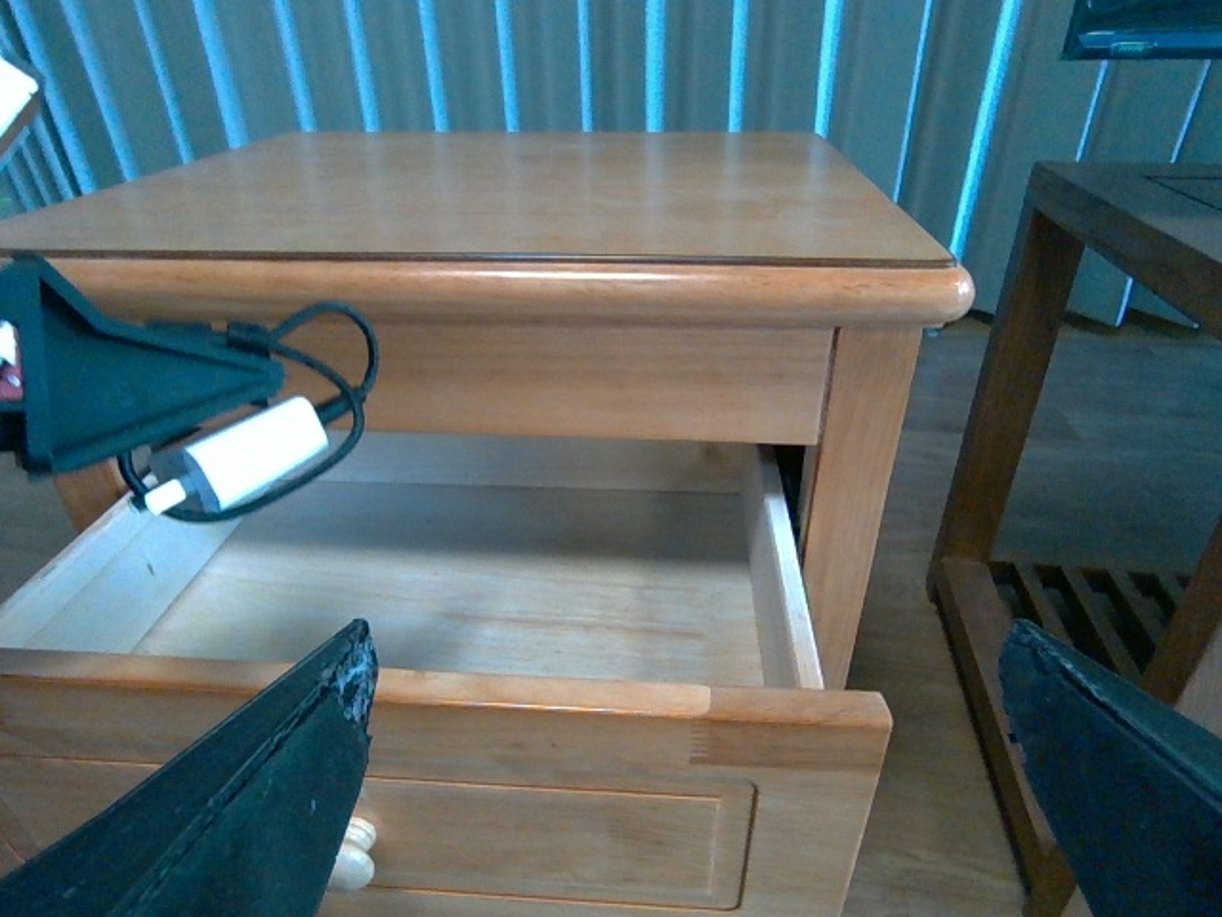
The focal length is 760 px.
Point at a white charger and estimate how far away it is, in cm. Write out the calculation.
Location: (222, 469)
Opposite edges: (216, 431), (249, 496)
Size in the image = sqrt((249 - 216)**2 + (496 - 431)**2) = 73 px
Real size ~ 2.0 cm
Depth = focal length * real size / size in the image = 760 * 2.0 / 73 = 20.8 cm
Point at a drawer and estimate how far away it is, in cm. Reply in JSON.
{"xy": [608, 726], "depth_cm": 24.1}
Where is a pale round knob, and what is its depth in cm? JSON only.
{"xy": [354, 864], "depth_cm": 26.4}
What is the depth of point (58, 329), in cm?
20.0
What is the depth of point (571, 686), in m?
0.244
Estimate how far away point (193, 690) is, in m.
0.248
